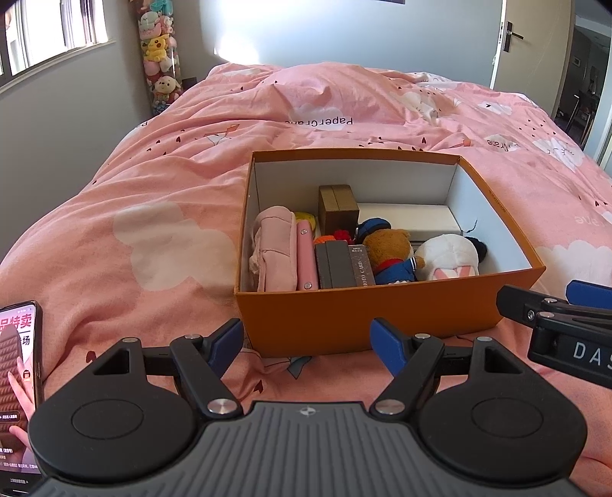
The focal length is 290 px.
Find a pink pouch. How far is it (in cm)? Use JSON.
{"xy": [272, 263], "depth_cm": 25.2}
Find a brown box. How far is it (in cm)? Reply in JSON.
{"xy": [339, 211], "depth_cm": 34.5}
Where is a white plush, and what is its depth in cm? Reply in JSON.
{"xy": [453, 254], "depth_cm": 28.7}
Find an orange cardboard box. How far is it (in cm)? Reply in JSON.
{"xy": [321, 321], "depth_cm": 22.4}
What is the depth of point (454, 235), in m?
0.314
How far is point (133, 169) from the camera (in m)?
0.344
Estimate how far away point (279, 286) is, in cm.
24.3
